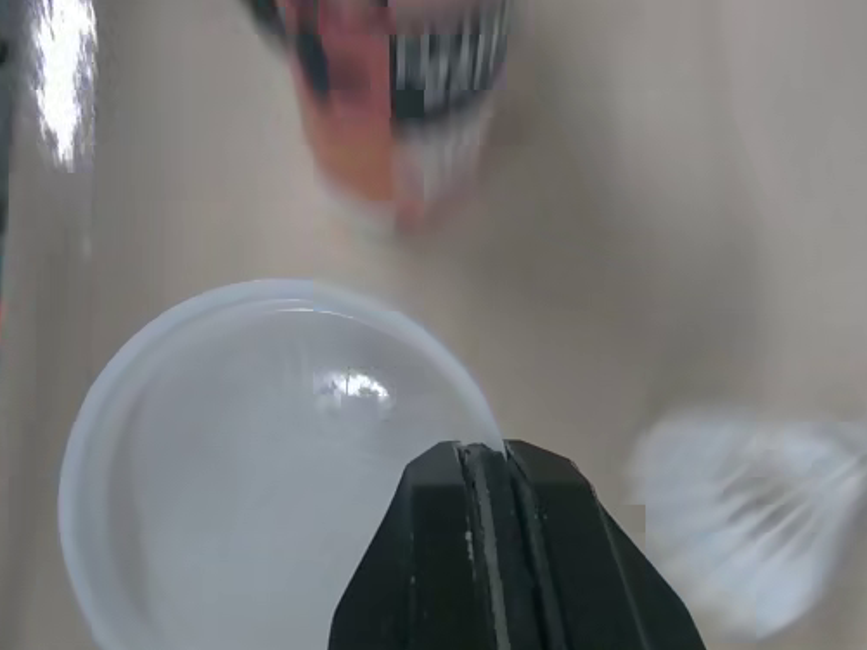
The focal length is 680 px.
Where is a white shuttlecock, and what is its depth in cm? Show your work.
Location: (753, 498)
Edge pixels: (776, 422), (776, 631)
Apparent span = 631 - 422 = 209 px
True span ≈ 6.2 cm
Distance from the camera = focal length · true span / apparent span = 680 · 6.2 / 209 = 20.2 cm
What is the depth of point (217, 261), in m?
0.21
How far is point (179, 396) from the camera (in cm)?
11.0
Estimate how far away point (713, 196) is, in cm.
22.9
